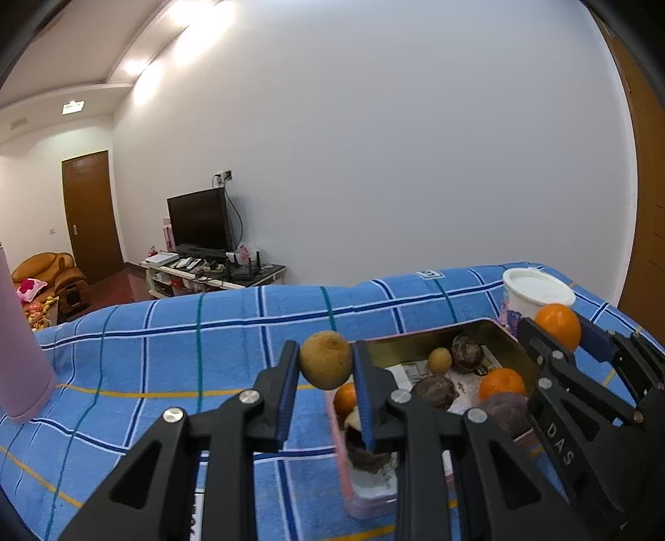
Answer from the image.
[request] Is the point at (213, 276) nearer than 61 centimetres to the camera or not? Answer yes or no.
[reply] No
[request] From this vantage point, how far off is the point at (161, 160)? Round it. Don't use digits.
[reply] One hundred ninety-two centimetres
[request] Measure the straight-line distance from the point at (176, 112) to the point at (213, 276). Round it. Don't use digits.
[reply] One hundred sixty-seven centimetres
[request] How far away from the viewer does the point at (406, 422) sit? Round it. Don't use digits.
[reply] Seven centimetres
